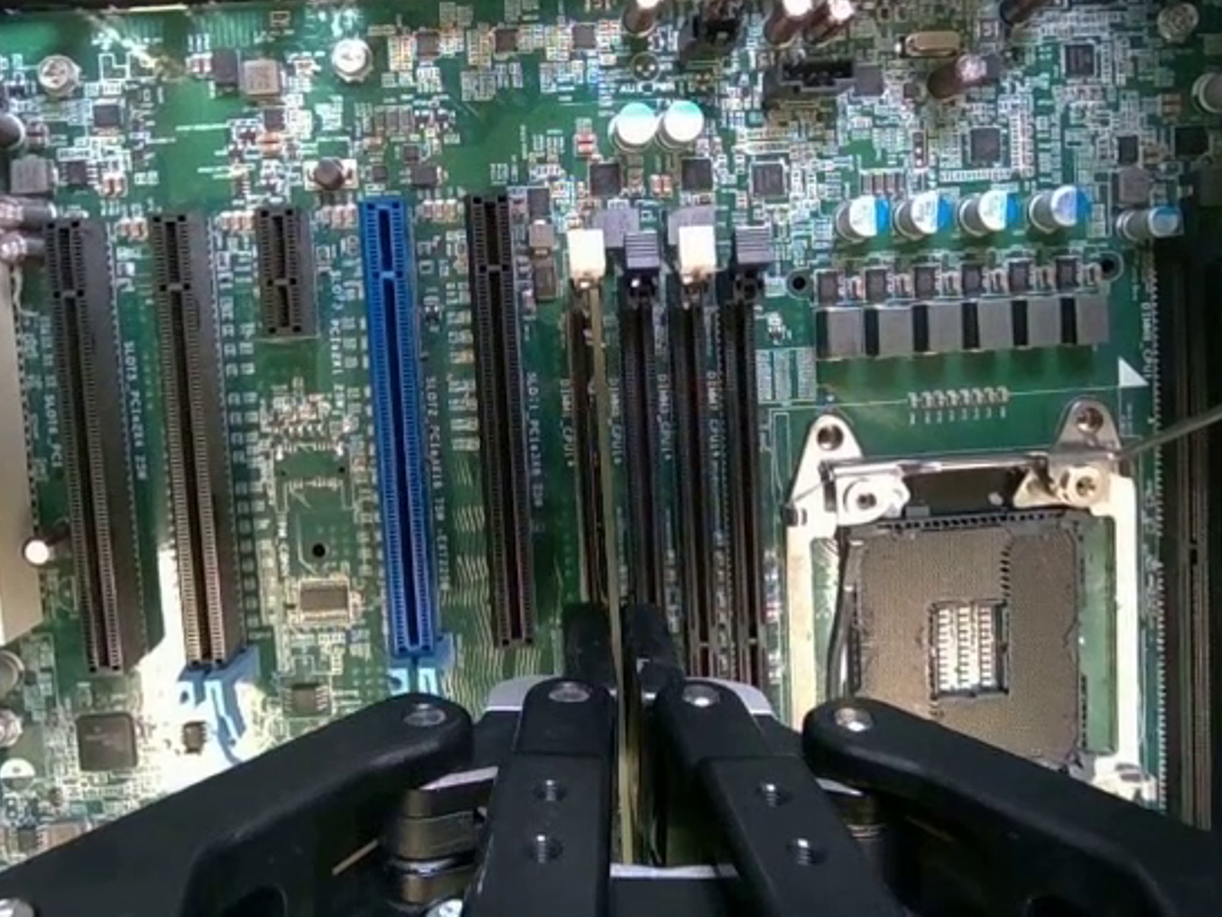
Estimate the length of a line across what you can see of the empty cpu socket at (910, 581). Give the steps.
True size ≈ 8.0 cm
Opposite edges: (784, 556), (1136, 628)
Apparent size = sqrt((1136 - 784)^2 + (628 - 556)^2) = 359 px
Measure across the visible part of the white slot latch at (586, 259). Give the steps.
True size ≈ 1.1 cm
Opposite edges: (584, 228), (588, 286)
Apparent size = sqrt((588 - 584)^2 + (286 - 228)^2) = 58 px
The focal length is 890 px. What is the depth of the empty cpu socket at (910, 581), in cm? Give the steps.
Depth = focal length * true size / apparent size = 890 * 8.0 / 359 = 19.8 cm
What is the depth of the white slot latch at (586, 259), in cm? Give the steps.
Depth = focal length * true size / apparent size = 890 * 1.1 / 58 = 16.9 cm
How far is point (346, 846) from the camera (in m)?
0.09
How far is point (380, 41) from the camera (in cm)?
17.8
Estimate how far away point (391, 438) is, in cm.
17.4
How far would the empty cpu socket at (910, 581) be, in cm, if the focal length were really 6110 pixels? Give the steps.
Depth = focal length * true size / apparent size = 6110 * 8.0 / 359 = 136.2 cm
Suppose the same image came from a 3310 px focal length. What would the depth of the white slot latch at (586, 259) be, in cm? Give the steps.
Depth = focal length * true size / apparent size = 3310 * 1.1 / 58 = 62.8 cm
